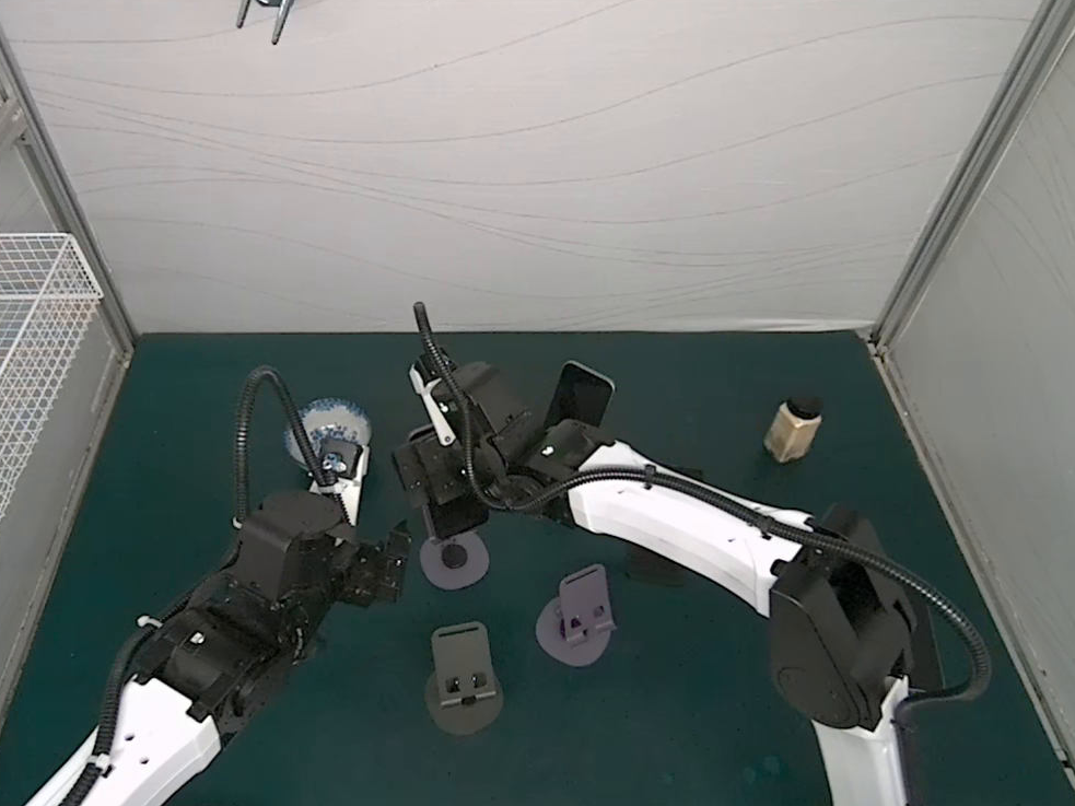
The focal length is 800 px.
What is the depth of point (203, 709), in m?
0.508
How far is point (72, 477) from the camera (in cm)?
112.3
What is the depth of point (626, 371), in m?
1.231
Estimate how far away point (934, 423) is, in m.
1.183
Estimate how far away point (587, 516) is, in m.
0.639
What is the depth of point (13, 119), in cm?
95.0
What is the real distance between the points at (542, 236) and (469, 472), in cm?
56.8
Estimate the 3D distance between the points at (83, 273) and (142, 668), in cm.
44.7
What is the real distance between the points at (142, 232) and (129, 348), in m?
0.206
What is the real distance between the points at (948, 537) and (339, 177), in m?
0.916
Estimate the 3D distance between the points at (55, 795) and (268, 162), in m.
0.803
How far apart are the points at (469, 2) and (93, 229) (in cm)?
60.4
